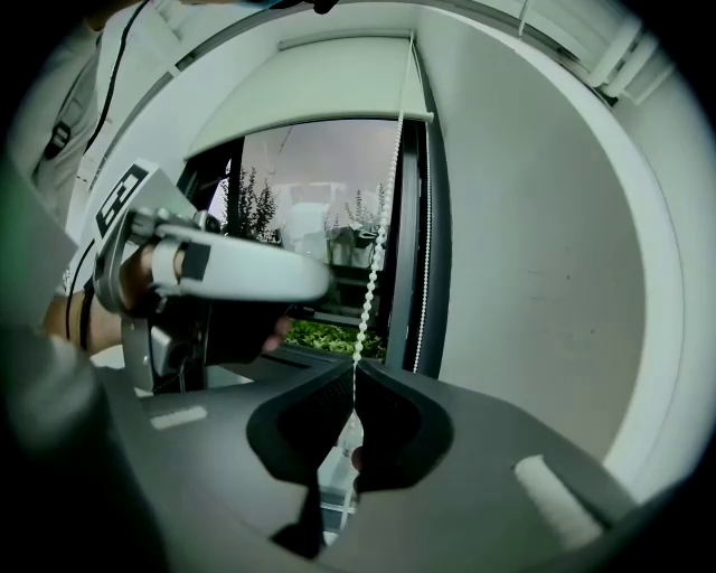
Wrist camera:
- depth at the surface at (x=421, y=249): 30.4 cm
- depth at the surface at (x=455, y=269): 23.0 cm
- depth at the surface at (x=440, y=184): 26.0 cm
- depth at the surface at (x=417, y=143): 31.5 cm
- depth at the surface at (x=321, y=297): 9.2 cm
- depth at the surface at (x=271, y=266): 7.8 cm
